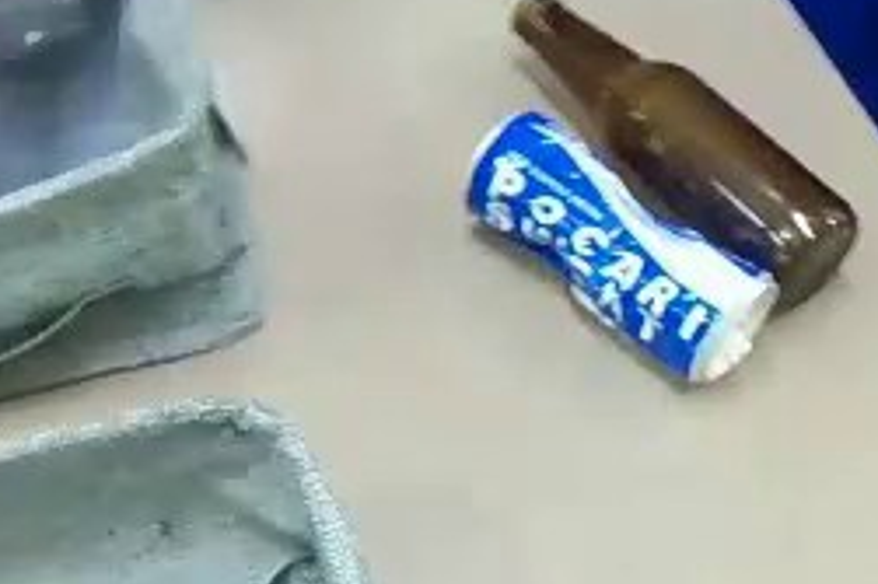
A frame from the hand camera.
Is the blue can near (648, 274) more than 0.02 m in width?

Yep.

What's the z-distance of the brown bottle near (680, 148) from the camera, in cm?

Approx. 51.0 cm.

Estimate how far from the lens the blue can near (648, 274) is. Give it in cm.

Approx. 47.3 cm.

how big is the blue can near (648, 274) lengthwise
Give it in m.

Approx. 0.131 m.

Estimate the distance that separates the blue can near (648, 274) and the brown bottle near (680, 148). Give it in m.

Approx. 0.070 m.

